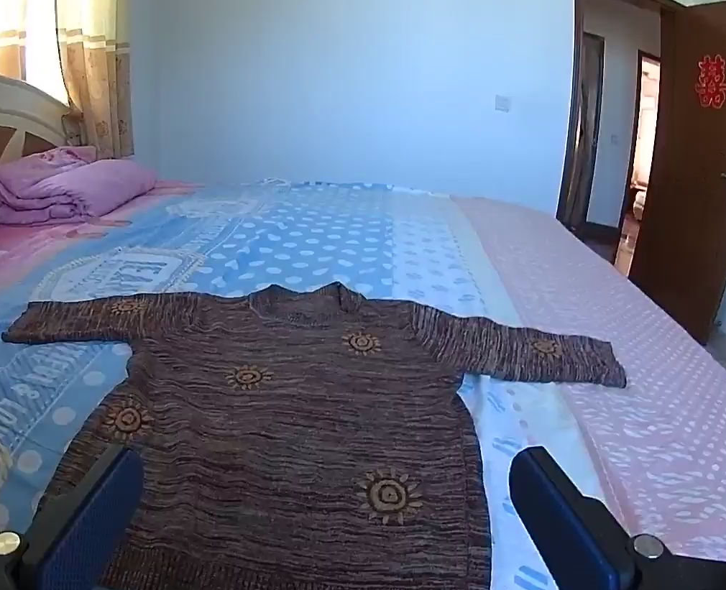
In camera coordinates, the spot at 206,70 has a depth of 90.3 inches.
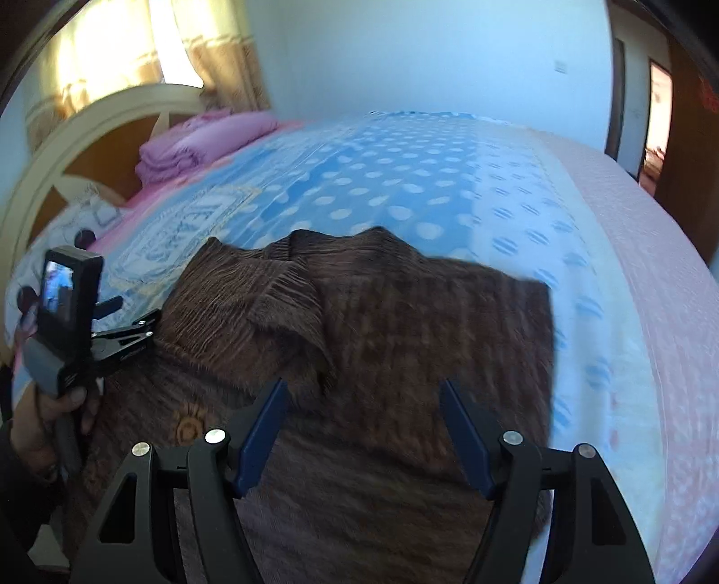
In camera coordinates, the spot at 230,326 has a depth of 9.5 inches.
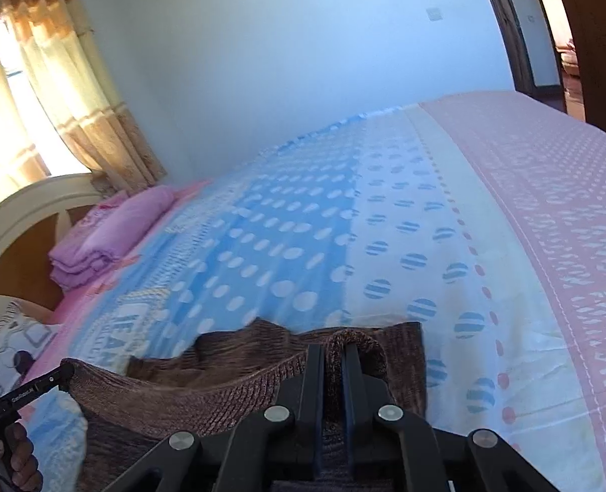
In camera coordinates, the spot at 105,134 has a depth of 55.3 inches.
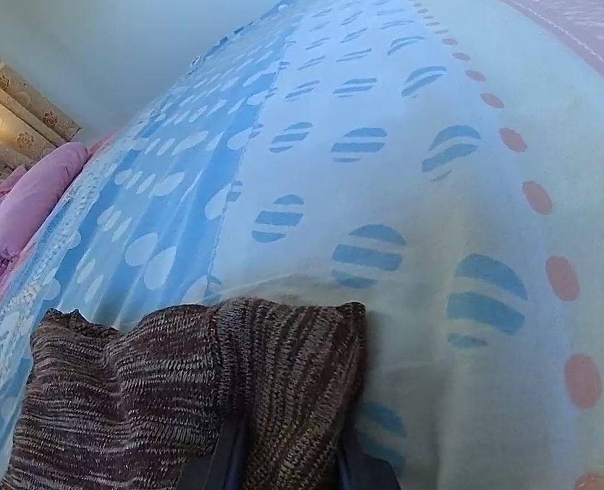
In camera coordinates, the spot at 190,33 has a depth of 72.3 inches.
